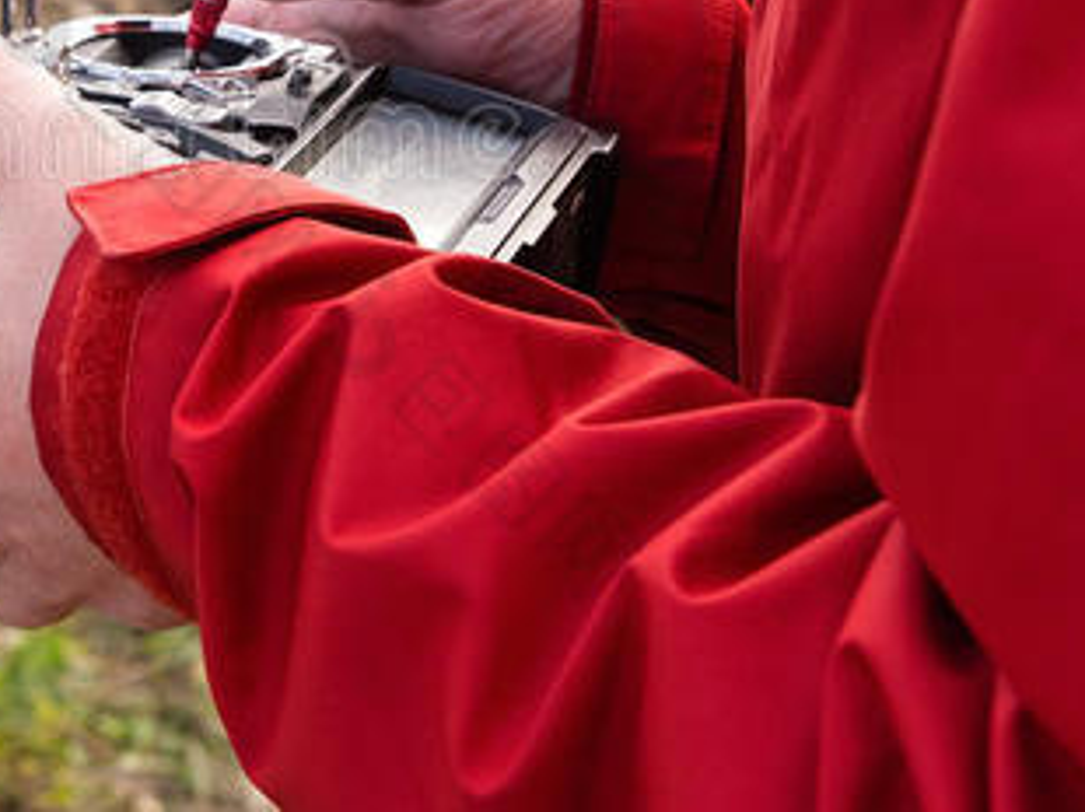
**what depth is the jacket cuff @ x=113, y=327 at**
Roughly 869 mm.

